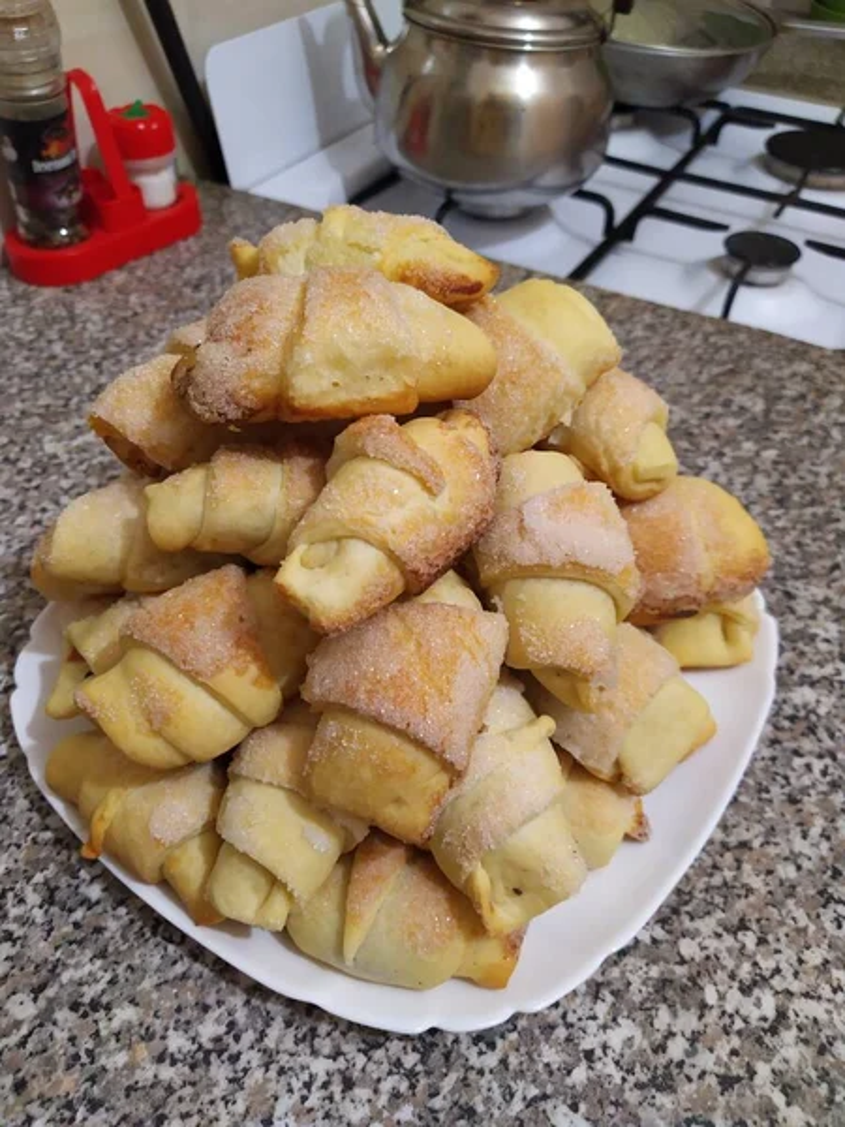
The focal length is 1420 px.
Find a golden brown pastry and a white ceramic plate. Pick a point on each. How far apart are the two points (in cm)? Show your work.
Golden brown pastry: pixel (331, 352), depth ≈ 44.0 cm
White ceramic plate: pixel (547, 938), depth ≈ 47.7 cm
Offset across the image ≈ 20.4 cm
Depth offset = 47.7 - 44.0 = 3.7 cm
Total distance = √(offset across the image² + depth offset²) = √(20.4² + 3.7²) = 20.7 cm
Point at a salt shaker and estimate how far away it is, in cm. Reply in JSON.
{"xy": [147, 151], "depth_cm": 87.7}
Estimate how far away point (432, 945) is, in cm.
44.9
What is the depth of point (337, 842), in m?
0.456
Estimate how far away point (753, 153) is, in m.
1.162
